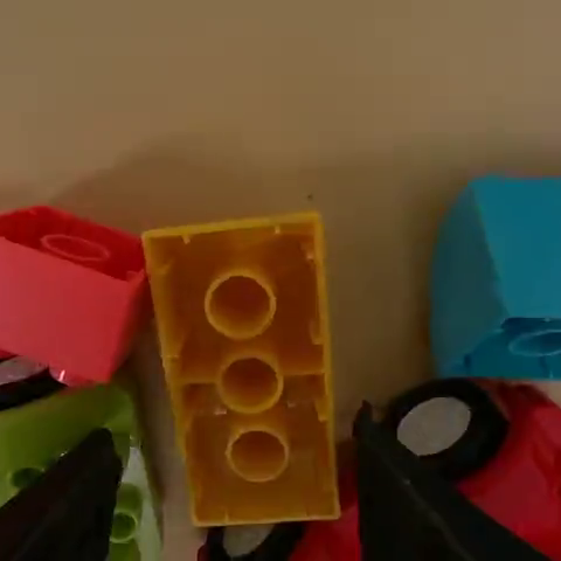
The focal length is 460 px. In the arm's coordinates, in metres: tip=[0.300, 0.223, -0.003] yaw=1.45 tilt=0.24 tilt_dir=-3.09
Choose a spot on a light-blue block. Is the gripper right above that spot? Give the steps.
Light-blue block: pixel (534, 276)
Where the gripper would land: (236, 450)
Gap right in the image: about 0.052 m
Gap up in the image: about 0.039 m
Image right, in the arm's axes = (cos(yaw), sin(yaw)) = (cos(1.45), sin(1.45)) = (0.121, 0.993)
Image up, in the arm's axes = (-sin(yaw), cos(yaw)) = (-0.993, 0.121)
Move = gap right * image right + gap up * image up = 0.052 * (0.121, 0.993) + 0.039 * (-0.993, 0.121) = (-0.032, 0.056) m
Target = tip + move = (0.300, 0.223) + (-0.032, 0.056) = (0.268, 0.279) m
Distance to move = sqrt((-0.032)^2 + 0.056^2) = 0.064 m
Lined up (within 0.02 m)? 0.064 >= 0.02, so no
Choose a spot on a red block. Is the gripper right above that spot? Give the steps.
Red block: pixel (44, 292)
Where the gripper would land: (236, 450)
Gap right in the image: about -0.032 m
Gap up in the image: about 0.036 m
Image right, in the arm's axes = (cos(yaw), sin(yaw)) = (cos(1.45), sin(1.45)) = (0.121, 0.993)
Image up, in the arm's axes = (-sin(yaw), cos(yaw)) = (-0.993, 0.121)
Move = gap right * image right + gap up * image up = -0.032 * (0.121, 0.993) + 0.036 * (-0.993, 0.121) = (-0.040, -0.027) m
Target = tip + move = (0.300, 0.223) + (-0.040, -0.027) = (0.260, 0.196) m
Distance to move = sqrt((-0.040)^2 + (-0.027)^2) = 0.048 m
Lined up (within 0.02 m)? 0.048 >= 0.02, so no
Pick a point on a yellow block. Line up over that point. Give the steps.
Yellow block: pixel (254, 373)
Where the gripper would land: (236, 450)
Gap right in the image: about 0.003 m
Gap up in the image: about 0.016 m
Image right, in the arm's axes = (cos(yaw), sin(yaw)) = (cos(1.45), sin(1.45)) = (0.121, 0.993)
Image up, in the arm's axes = (-sin(yaw), cos(yaw)) = (-0.993, 0.121)
Move = gap right * image right + gap up * image up = 0.003 * (0.121, 0.993) + 0.016 * (-0.993, 0.121) = (-0.016, 0.005) m
Target = tip + move = (0.300, 0.223) + (-0.016, 0.005) = (0.284, 0.228) m
Distance to move = sqrt((-0.016)^2 + 0.005^2) = 0.017 m
Already lined up (within 0.02 m)? 0.017 < 0.02, so yes
